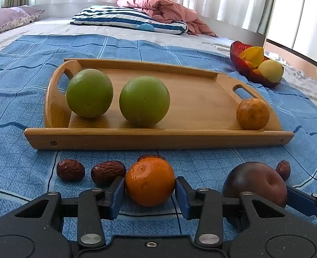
**I want to know how far the wooden tray at <159, 138> is from the camera.**
0.213 meters

**Estimate the camera's range to the mandarin at <149, 182>.**
0.133 meters

**Compared to the orange fruit at <253, 114>, how much farther from the lens is the point at <195, 94>?**
0.099 meters

**How far off is the point at <70, 66> from whoever took this picture?**
0.318 meters

**From where this photo was taken, how far away is the blue checked bedspread at <4, 74>?**
0.314 meters

